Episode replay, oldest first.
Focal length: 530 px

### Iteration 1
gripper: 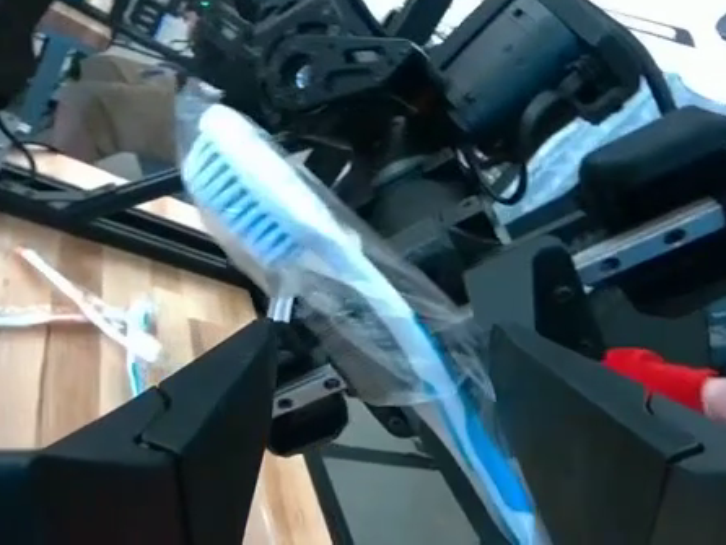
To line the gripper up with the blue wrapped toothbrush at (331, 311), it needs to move 1.1 centimetres to the left.

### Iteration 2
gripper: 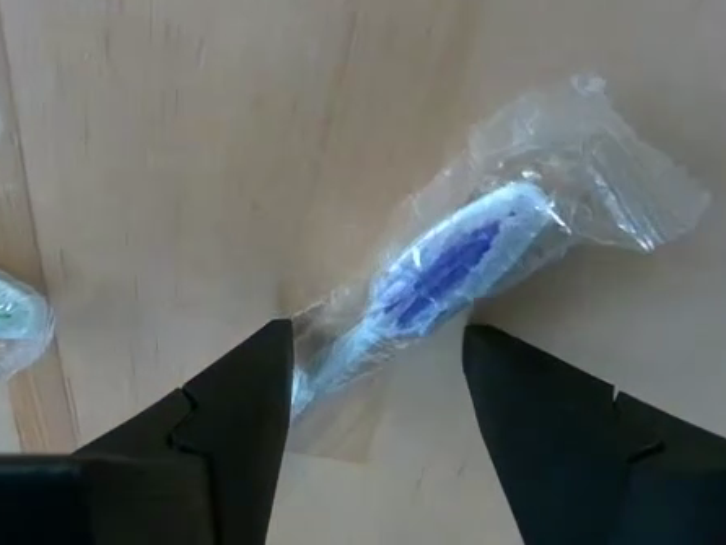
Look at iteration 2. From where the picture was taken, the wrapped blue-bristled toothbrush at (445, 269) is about 9.2 centimetres away.
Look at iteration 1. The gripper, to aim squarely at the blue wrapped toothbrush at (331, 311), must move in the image up.
